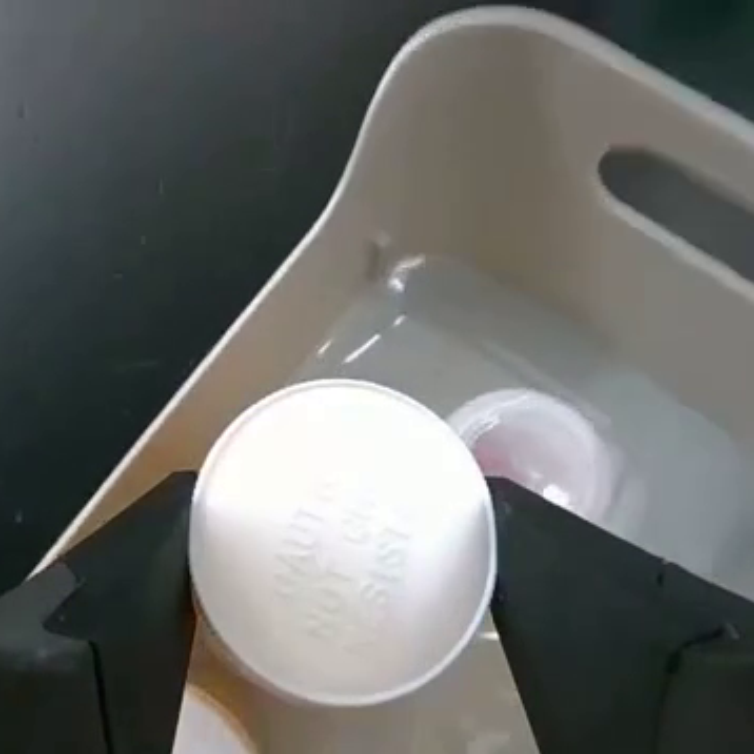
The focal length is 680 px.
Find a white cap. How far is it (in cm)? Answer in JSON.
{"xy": [342, 519], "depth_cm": 9.3}
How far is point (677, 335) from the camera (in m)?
0.160
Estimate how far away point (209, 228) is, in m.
0.200
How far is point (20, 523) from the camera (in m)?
0.179
